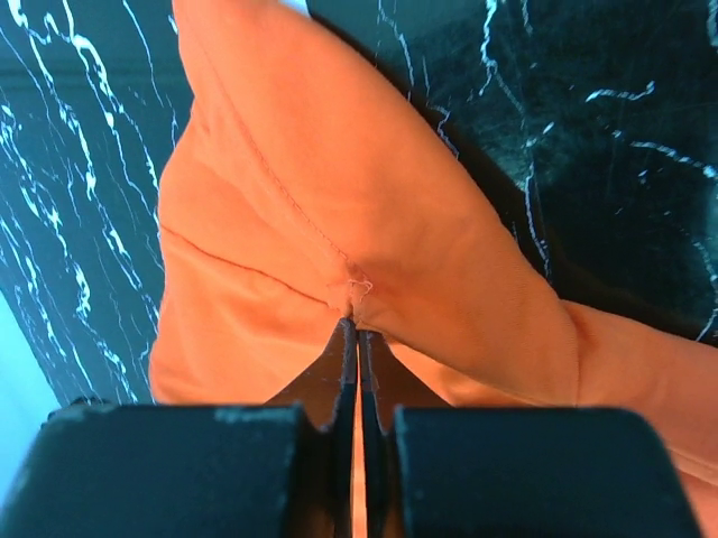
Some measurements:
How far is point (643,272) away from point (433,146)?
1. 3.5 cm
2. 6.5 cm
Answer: 2
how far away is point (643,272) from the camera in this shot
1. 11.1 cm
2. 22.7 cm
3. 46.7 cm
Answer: 1
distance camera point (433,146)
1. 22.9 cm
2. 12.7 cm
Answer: 2
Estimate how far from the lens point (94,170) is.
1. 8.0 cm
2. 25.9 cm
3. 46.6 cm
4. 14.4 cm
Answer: 2
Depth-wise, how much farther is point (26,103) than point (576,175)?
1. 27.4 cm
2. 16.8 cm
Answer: 2
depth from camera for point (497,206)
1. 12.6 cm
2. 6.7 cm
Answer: 1
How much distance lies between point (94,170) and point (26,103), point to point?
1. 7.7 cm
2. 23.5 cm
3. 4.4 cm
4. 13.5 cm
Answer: 1
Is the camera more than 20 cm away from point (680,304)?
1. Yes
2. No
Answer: 2
